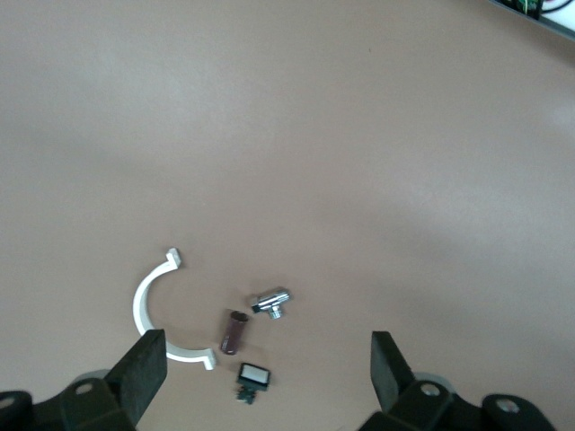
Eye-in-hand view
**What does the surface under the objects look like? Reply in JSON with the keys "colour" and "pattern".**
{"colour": "beige-grey", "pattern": "plain"}

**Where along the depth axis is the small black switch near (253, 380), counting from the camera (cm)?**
Around 54.2 centimeters.

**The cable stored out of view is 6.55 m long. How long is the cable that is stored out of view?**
6.55 m

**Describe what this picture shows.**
A few small parts, including a curved piece, a shiny metal fitting, a dark brown cylinder and a small black component, lie on a plain surface in front of two black gripper fingers.

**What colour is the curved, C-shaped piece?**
The curved piece is white.

